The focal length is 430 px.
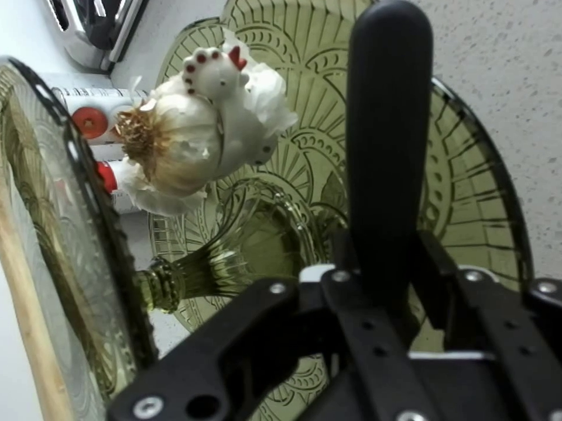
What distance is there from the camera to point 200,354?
9.5 centimetres

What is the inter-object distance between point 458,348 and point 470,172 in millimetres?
68

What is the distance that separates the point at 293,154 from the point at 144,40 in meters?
0.464

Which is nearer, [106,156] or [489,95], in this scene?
[489,95]

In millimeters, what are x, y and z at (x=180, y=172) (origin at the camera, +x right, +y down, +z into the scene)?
(-48, -18, 207)

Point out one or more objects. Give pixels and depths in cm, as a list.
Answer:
- black knife (388,123): 13.5 cm
- garlic bulb (181,140): 20.0 cm

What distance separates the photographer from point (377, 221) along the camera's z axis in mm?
149

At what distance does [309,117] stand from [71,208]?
4.83 inches

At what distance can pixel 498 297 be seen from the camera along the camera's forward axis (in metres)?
0.112

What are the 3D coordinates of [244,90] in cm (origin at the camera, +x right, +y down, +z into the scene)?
(-1.8, -6.0, 21.5)

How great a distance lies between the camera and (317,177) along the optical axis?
228 millimetres

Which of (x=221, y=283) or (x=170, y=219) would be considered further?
(x=170, y=219)

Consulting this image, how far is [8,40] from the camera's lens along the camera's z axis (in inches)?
26.02

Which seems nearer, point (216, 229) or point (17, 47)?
point (216, 229)

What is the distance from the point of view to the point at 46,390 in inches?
6.50

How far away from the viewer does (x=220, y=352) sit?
0.095m

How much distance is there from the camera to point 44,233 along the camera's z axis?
0.192m
